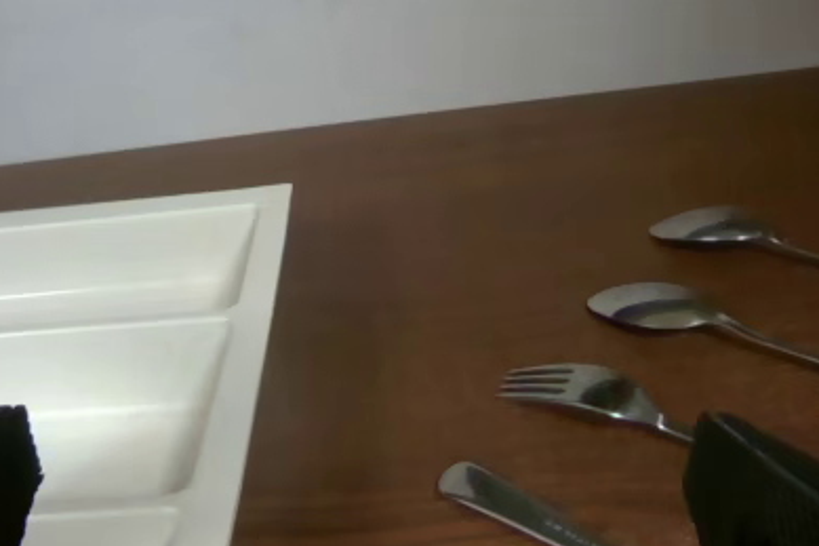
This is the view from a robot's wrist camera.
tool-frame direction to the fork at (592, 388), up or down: down
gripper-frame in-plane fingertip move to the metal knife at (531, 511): right by 7 cm, then down by 15 cm
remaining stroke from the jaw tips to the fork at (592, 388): 18 cm
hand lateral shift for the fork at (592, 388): right by 11 cm
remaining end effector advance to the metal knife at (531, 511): 12 cm
